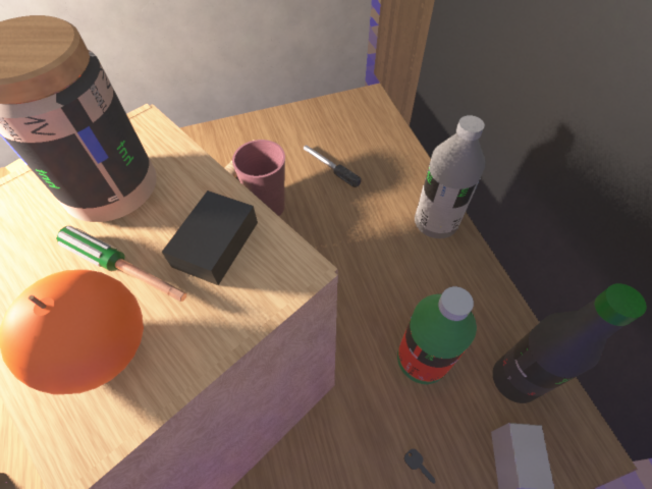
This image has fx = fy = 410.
Give the 3D distance separating the cup at (259,164) and the jar at (69,120). (in centimeters) -> around 41.1 cm
Give me the depth of the screwdriver at (337,169). (in centimeters) -> around 69.8 cm
How far from the camera would you say the cup at (259,164) is, in centimeters? -> around 63.6 cm
